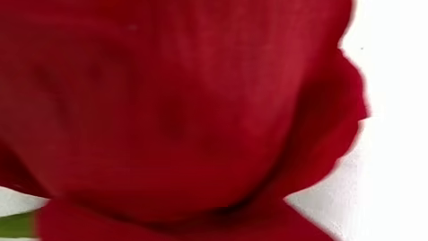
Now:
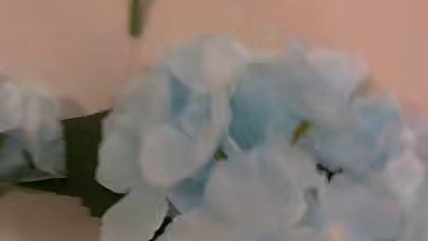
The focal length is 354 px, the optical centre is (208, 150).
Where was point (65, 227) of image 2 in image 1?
out of view
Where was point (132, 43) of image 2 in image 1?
out of view
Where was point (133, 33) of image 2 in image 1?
out of view
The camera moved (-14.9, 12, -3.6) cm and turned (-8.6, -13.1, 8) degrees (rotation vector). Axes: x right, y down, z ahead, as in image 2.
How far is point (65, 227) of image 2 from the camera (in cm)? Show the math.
In image 1: out of view, so can't triangulate
Depth by eye ≈ 24.3 cm
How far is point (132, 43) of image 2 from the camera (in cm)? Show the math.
In image 1: out of view, so can't triangulate
Depth by eye ≈ 20.4 cm
